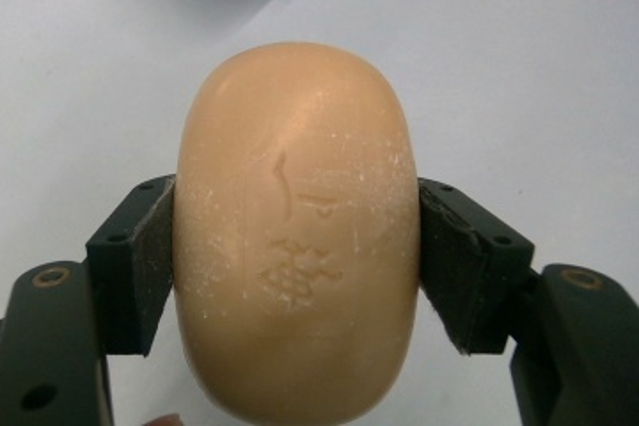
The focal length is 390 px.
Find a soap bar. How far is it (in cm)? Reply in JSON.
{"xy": [297, 205], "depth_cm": 7.8}
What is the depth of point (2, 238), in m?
0.180
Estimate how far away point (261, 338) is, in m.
0.079
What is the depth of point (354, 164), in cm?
8.2
